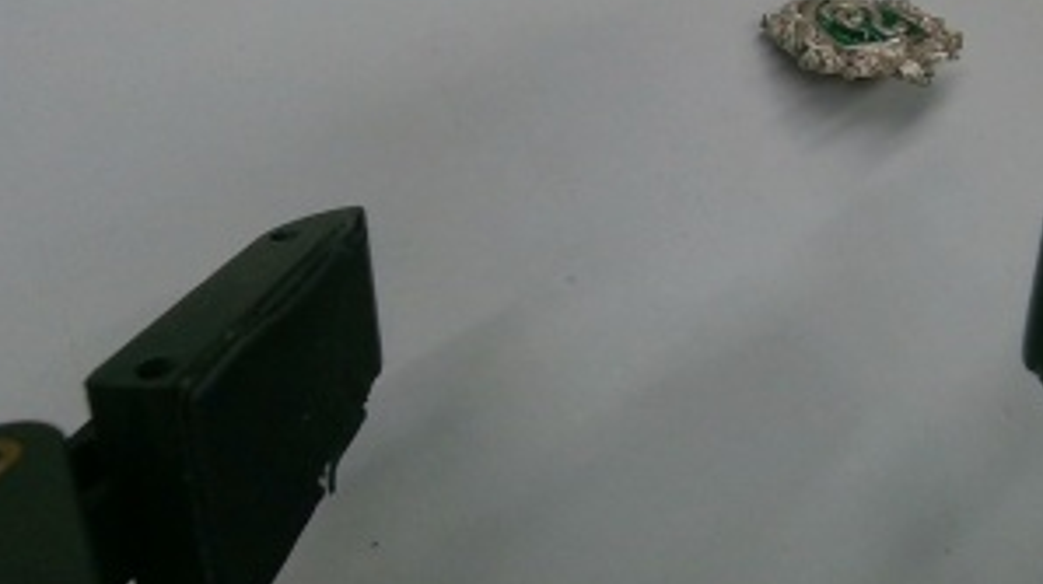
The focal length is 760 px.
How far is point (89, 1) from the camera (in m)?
0.154
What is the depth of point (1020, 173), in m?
0.143
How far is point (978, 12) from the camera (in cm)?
16.5
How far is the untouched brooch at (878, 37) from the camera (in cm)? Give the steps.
Actual size: about 3.7 cm
Endpoints: (763, 31), (959, 42)
Size in the image = sqrt((959 - 763)^2 + (42 - 31)^2) = 196 px
Distance = focal length * actual size / size in the image = 760 * 3.7 / 196 = 14.3 cm
